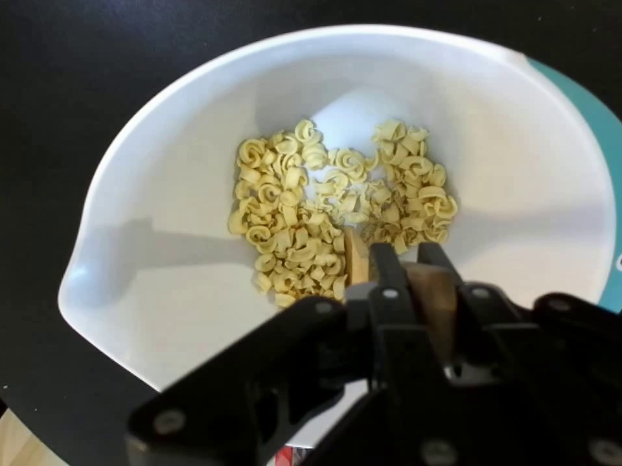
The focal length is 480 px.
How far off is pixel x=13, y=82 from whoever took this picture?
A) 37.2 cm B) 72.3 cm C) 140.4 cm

A)

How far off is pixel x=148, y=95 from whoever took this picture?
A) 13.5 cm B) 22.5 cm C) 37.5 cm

C)

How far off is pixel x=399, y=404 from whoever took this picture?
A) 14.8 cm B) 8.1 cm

B)

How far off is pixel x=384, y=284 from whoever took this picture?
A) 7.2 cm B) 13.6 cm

B)

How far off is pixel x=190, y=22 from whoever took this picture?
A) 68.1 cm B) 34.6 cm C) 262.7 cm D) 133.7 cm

B)

